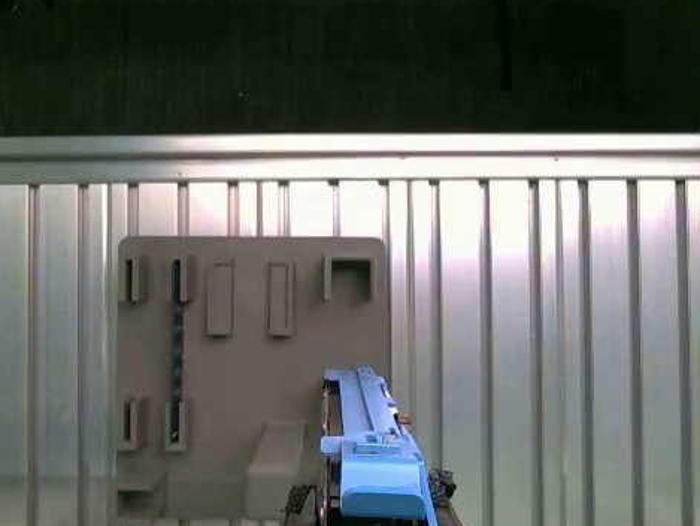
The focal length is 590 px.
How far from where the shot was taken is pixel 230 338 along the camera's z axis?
0.45 metres

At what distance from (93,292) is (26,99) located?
40.00 inches

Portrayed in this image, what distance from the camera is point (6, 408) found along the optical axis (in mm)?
449

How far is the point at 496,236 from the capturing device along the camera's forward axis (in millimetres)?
472

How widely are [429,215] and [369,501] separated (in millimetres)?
350

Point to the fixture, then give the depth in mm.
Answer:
(251,348), 448 mm

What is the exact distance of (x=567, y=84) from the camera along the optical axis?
1.29 m

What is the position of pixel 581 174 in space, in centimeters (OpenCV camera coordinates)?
(18.4, -7.1, 47.5)

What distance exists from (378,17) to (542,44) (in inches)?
14.23

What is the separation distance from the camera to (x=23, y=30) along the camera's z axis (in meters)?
1.26

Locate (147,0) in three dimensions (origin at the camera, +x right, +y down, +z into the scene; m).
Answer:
(-0.444, -0.573, 1.273)

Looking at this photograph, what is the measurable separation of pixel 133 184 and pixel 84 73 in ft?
3.16

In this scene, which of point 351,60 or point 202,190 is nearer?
point 202,190

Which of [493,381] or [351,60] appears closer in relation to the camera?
[493,381]

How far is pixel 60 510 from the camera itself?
1.473 ft

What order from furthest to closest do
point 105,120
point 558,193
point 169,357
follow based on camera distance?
1. point 105,120
2. point 558,193
3. point 169,357

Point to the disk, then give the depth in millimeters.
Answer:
[370,456], 152 millimeters

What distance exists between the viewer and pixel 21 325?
452 mm

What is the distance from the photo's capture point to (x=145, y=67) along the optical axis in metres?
1.27
